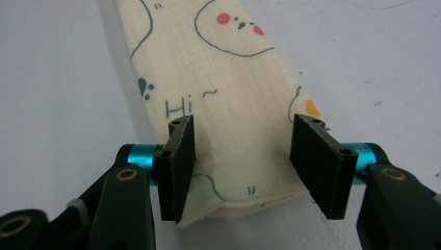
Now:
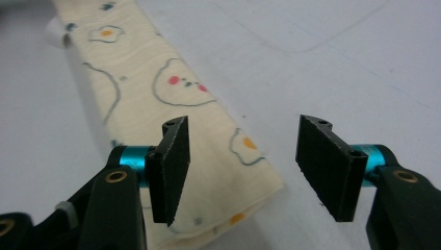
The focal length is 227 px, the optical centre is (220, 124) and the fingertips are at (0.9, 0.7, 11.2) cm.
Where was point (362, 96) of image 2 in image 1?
out of view
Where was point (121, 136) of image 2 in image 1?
[151, 76]
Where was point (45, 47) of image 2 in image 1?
out of view
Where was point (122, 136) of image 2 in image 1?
[152, 76]
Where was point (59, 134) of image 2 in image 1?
[73, 60]
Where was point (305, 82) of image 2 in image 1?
[379, 45]
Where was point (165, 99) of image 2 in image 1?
[211, 40]
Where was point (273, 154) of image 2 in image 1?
[334, 123]
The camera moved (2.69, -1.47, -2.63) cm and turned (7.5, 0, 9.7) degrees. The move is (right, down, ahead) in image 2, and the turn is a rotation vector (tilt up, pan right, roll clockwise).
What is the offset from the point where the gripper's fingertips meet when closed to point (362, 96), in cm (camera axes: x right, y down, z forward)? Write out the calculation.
Same point in image 1: out of view, so can't triangulate
Depth ≈ 16.1 cm
Right of the camera = (x - centre x) × depth / focal length = (362 - 220) × 16.1 / 227 = 10.1 cm
Down from the camera = (y - centre y) × depth / focal length = (96 - 124) × 16.1 / 227 = -2.0 cm
From the fingertips = (right, down, depth) - fingertips = (10.1, -2.0, 16.1) - (0.9, 0.7, 11.2) = (9.2, -2.7, 4.9) cm
Between the fingers? no
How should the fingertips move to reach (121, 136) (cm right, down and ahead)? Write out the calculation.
Same point in image 1: (151, 76)
Lens distortion: small
Corrected for the turn = (151, 76) rotated by (-7.5, 0, -9.7) degrees = (148, 118)
Parallax in x = 148 - 121 = 27 px
Pixels from centre = 148 - 220 = -72 px
Depth = (focal length × move right - pixels from centre × move ahead) / parallax = (227 × 2.69 - (-72) × (-2.63)) / 27 = (610.63 - 189.36) / 27 = 421.27 / 27 = 15.6 cm
Right of the camera = (x - centre x) × depth / focal length = (121 - 220) × 15.6 / 227 = -6.8 cm
Down from the camera = (y - centre y) × depth / focal length = (136 - 124) × 15.6 / 227 = 0.8 cm
From the fingertips = (right, down, depth) - fingertips = (-6.8, 0.8, 15.6) - (0.9, 0.7, 11.2) = (-7.7, 0.1, 4.4) cm
Between the fingers? no
